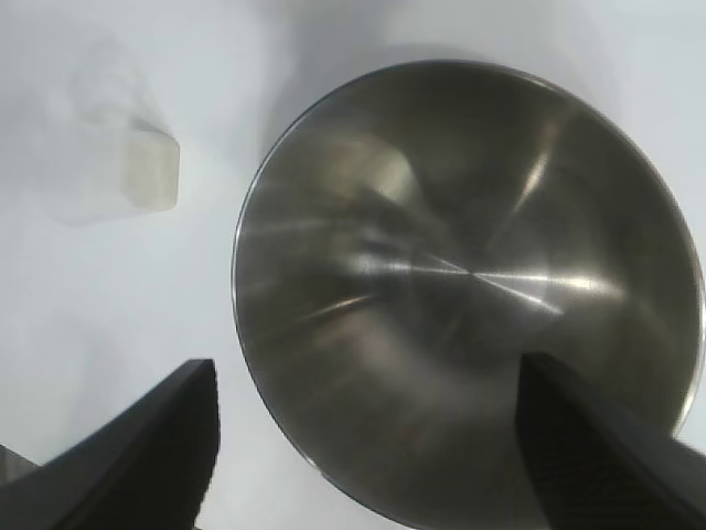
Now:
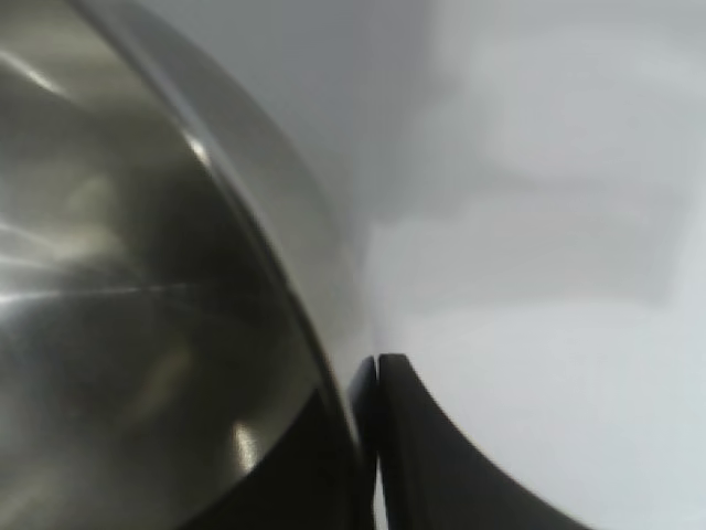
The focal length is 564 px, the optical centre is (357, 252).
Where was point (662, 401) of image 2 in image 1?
out of view
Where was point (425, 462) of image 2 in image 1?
on the gripper
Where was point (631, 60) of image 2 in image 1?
out of view
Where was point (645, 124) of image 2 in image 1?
out of view
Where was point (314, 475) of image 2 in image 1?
on the gripper
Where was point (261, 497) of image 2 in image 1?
on the gripper
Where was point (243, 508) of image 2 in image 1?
on the gripper
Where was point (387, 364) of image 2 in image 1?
on the gripper
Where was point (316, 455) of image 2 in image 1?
on the gripper
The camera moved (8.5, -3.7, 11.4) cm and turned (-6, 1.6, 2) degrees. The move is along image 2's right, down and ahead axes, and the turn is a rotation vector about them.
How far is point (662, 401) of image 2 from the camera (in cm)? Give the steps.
In image 1: out of view, so can't triangulate
Depth ≈ 18.1 cm
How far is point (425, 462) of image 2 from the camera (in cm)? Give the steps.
In image 1: it moves with the camera, so can't triangulate
Depth ≈ 7.8 cm
